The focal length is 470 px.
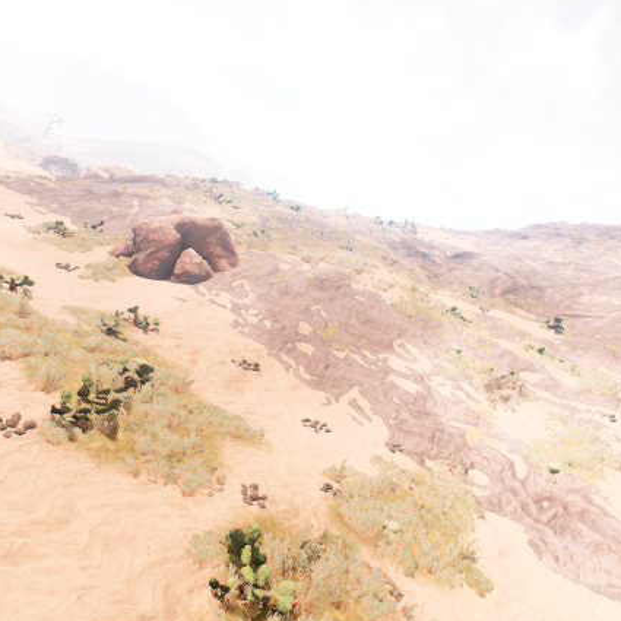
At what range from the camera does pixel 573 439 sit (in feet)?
36.2

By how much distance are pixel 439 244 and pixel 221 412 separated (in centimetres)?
2335

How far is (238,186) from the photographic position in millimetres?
32064

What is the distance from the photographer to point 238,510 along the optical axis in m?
6.41

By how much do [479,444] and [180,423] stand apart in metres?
6.51

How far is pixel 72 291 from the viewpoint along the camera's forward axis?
1291cm

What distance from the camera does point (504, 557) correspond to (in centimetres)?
795

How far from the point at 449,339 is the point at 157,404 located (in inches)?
390

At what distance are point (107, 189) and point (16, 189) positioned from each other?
5413 mm

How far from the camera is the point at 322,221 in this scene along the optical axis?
88.4 ft

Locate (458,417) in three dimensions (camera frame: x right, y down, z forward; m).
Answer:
(3.67, 2.57, 11.57)

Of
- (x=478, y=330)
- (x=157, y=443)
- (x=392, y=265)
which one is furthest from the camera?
(x=392, y=265)

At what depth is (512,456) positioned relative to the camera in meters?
10.1

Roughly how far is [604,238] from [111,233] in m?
33.7

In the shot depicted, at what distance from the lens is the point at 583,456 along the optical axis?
10287 mm

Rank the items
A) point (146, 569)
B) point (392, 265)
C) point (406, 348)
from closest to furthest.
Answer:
point (146, 569), point (406, 348), point (392, 265)

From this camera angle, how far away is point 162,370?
984cm

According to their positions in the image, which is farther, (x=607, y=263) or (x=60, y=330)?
(x=607, y=263)

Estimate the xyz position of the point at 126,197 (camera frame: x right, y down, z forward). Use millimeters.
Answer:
(-8949, -5624, 23259)

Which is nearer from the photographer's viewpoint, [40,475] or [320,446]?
[40,475]

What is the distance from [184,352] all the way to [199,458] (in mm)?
4846

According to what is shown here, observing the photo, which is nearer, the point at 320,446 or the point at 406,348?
the point at 320,446

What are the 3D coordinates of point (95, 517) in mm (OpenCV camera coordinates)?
(-2127, 2045, 5127)
